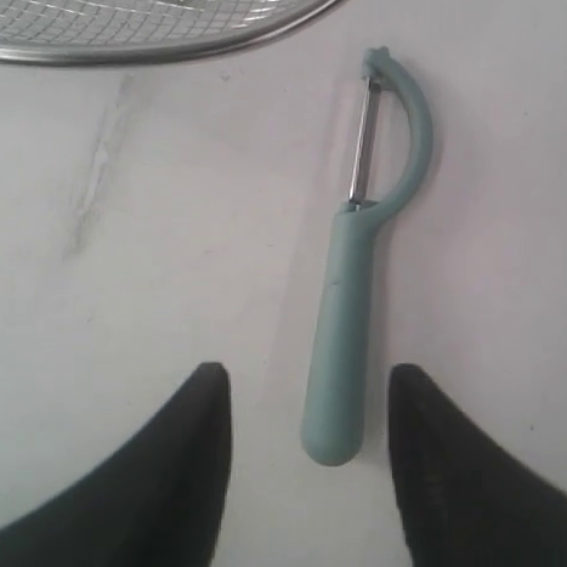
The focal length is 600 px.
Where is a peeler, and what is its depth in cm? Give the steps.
Position in the image: (333, 420)
Endpoints: (329, 465), (405, 70)
Apparent size = sqrt((405 - 329)**2 + (465 - 70)**2) = 402 px
Actual size ~ 15.7 cm
Depth = focal length * actual size / apparent size = 600 * 15.7 / 402 = 23.4 cm
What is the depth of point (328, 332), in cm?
23.1
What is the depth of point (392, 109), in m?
0.247
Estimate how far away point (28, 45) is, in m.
0.179
